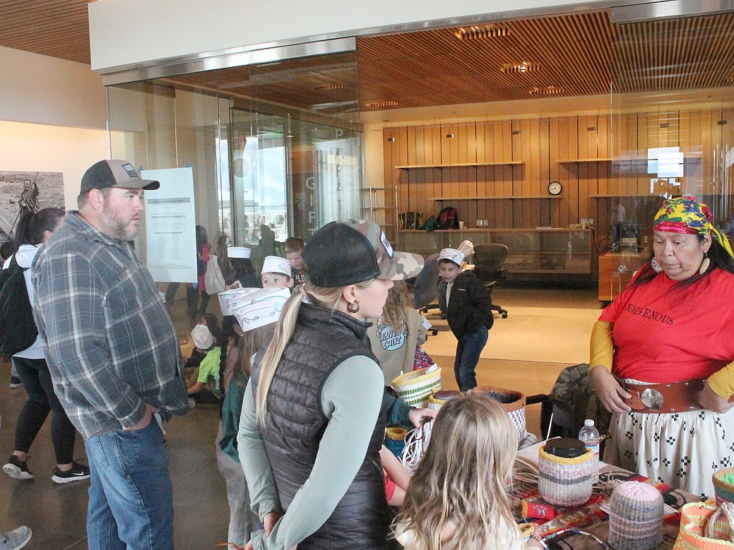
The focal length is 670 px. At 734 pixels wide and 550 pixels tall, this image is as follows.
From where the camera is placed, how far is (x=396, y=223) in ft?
46.2

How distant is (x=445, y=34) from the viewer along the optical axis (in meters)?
5.27

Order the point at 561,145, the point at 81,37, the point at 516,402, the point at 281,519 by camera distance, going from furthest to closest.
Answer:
the point at 561,145 → the point at 81,37 → the point at 516,402 → the point at 281,519

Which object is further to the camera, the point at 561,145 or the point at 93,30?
the point at 561,145

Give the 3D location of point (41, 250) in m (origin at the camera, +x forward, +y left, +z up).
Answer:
(2.51, 1.23, 0.09)

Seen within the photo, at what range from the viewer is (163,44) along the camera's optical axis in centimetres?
464

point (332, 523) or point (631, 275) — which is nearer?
point (332, 523)

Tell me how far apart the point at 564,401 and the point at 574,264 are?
946 centimetres

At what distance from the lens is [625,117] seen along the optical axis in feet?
14.9

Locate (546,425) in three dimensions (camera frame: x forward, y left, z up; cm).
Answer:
(377, -101, -85)

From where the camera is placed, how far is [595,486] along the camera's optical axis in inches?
80.1

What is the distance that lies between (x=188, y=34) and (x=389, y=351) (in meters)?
2.61

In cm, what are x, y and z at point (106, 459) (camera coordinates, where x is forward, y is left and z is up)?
(241, 94, -67)

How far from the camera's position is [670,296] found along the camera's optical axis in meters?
2.52

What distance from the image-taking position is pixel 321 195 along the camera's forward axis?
4619mm

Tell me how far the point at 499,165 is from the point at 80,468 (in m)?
11.1

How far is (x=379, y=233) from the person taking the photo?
1.65 meters

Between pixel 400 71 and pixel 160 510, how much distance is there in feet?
18.1

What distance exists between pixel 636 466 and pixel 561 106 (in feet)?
34.7

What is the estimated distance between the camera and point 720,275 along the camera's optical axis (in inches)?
96.3

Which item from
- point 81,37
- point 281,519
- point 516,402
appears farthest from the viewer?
point 81,37

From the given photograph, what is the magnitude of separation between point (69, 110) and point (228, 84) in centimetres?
336

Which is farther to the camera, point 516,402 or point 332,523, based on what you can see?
point 516,402
